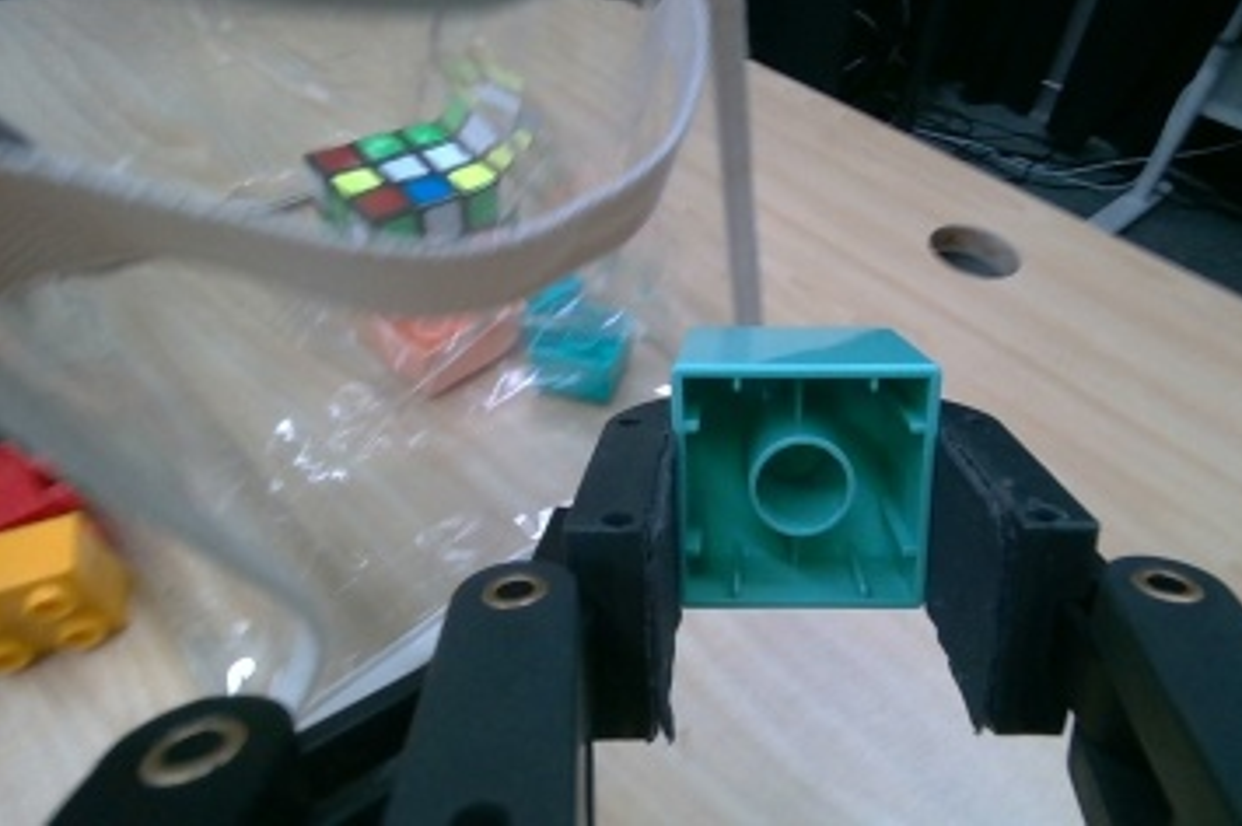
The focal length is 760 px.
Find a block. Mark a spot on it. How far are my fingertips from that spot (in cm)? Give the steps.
Where the fingertips would meet: pixel (794, 465), depth ≈ 11.2 cm
Block: pixel (61, 582), depth ≈ 19.3 cm
Forward = object depth - fingertip depth = 19.3 - 11.2 = 8.1 cm
Right of the fingertips ≈ -18.1 cm
Down from the fingertips ≈ 3.6 cm
Distance = √(forward² + right² + down²) = √(8.1² + (-18.1)² + 3.6²) = 20.2 cm
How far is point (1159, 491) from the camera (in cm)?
30.2
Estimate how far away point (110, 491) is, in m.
0.24
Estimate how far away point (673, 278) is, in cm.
35.8
